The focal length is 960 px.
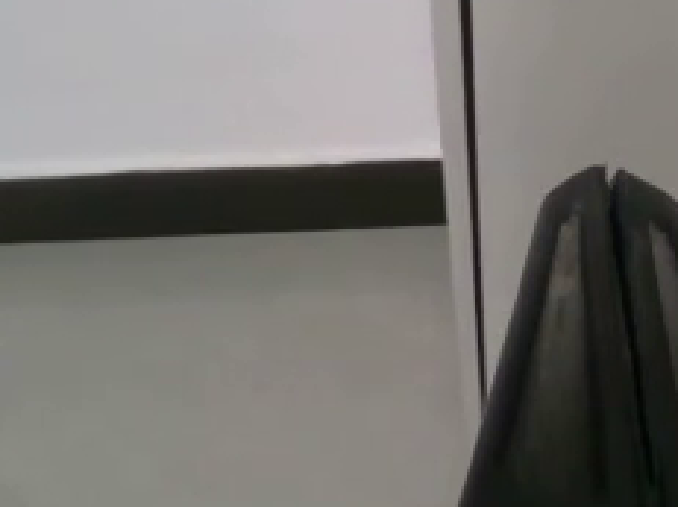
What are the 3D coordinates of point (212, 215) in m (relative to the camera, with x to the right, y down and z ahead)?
(-0.088, -0.028, 0.726)

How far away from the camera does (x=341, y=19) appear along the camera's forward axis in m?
0.602

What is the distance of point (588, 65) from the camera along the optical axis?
309mm

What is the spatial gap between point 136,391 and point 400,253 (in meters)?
0.203

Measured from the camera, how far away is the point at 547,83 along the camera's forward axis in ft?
1.035

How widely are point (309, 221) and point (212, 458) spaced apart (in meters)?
0.186

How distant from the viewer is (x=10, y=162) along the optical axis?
0.707m

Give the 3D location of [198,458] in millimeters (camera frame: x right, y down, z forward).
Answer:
(-87, 133, 646)

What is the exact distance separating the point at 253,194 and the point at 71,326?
154 millimetres

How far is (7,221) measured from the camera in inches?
29.06

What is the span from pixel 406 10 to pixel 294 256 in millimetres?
212

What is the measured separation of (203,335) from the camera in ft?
2.283

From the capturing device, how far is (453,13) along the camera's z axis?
0.960 ft

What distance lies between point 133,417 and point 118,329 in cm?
7.0

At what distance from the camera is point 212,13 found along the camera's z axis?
1.990ft

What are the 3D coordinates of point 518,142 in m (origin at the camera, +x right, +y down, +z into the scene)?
(0.064, -0.040, 0.337)

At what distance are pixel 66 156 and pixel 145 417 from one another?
0.187 metres

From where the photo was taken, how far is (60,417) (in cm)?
67.6
